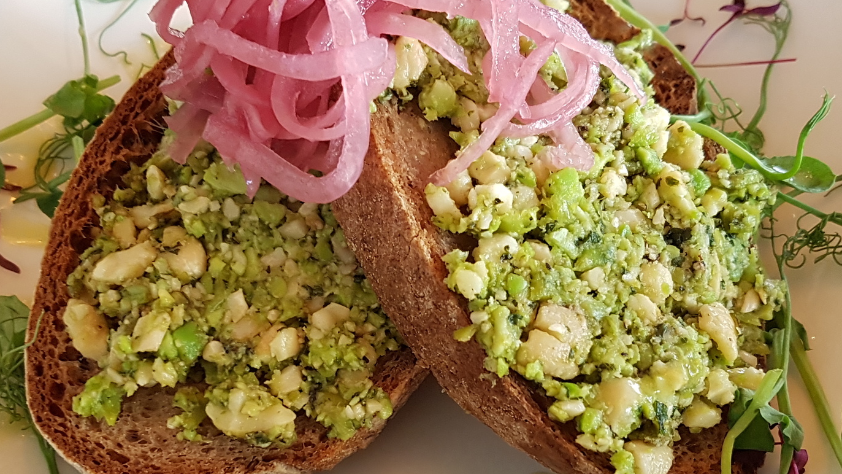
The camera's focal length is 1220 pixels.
Straight-line distance, the pickled red onion seen at column 339, row 16 to the toasted sourdough slice seen at column 441, row 310: 56 mm.
